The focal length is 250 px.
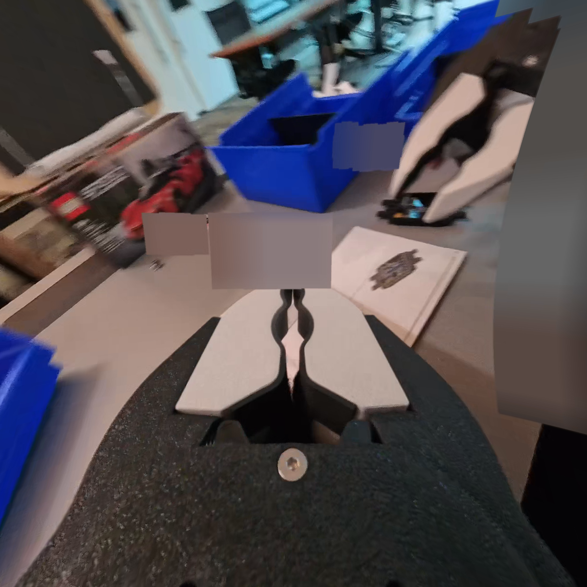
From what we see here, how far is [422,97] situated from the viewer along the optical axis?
408 mm

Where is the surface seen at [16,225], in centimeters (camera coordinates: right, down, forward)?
(-364.5, -89.6, 324.2)

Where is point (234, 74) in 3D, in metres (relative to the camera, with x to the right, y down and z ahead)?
(-0.571, -2.135, 2.400)

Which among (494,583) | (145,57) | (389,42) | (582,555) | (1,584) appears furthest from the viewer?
(145,57)

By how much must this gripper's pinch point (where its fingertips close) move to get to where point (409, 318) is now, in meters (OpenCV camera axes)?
(0.106, 0.031, 0.080)

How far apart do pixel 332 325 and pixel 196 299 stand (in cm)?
28.0

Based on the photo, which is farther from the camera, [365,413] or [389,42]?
[389,42]

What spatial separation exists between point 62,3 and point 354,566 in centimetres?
69.4

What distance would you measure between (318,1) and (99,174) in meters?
2.929

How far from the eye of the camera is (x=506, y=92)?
17.9 centimetres

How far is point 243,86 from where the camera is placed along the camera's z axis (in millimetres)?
2438

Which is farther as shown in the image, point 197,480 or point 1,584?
point 1,584

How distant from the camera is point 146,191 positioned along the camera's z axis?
41.7 cm

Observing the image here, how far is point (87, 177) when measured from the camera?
35.7 centimetres

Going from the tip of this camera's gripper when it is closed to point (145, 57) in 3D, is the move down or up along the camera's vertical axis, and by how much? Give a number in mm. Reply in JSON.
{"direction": "up", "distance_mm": 3368}

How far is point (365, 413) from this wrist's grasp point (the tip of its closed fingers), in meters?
0.092

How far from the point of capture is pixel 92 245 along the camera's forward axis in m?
0.391

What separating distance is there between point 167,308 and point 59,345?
0.575ft

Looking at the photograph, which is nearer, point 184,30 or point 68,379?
point 68,379

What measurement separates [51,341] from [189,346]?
437 mm

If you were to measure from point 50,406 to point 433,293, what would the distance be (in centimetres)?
44.0

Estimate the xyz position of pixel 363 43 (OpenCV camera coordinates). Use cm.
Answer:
(94.0, -336.3, 331.4)

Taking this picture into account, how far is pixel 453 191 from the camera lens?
17.2 cm

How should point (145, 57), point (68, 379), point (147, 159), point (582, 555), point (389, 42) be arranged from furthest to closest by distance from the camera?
point (145, 57)
point (389, 42)
point (147, 159)
point (68, 379)
point (582, 555)

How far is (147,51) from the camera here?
3508mm

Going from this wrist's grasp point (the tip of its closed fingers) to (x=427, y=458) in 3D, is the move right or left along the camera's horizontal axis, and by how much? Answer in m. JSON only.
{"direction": "right", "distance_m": 0.030}

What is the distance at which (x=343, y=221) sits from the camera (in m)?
0.339
